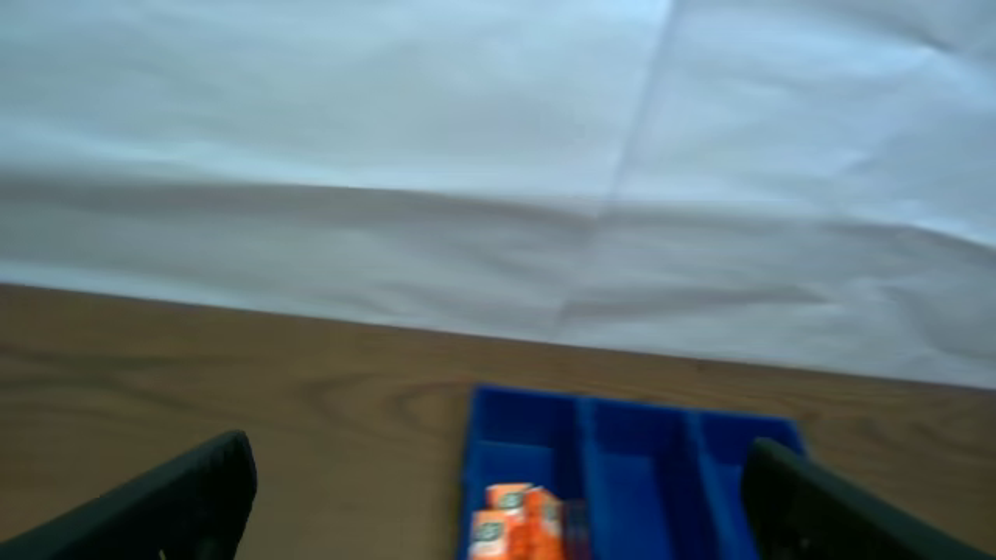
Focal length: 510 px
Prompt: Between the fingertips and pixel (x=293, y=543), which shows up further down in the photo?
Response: Pixel (x=293, y=543).

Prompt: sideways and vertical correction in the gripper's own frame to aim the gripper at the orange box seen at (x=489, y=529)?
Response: Left 0.011 m; down 0.280 m.

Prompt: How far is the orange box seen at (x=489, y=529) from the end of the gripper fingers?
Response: 0.342 m.

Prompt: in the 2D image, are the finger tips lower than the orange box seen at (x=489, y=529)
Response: No.

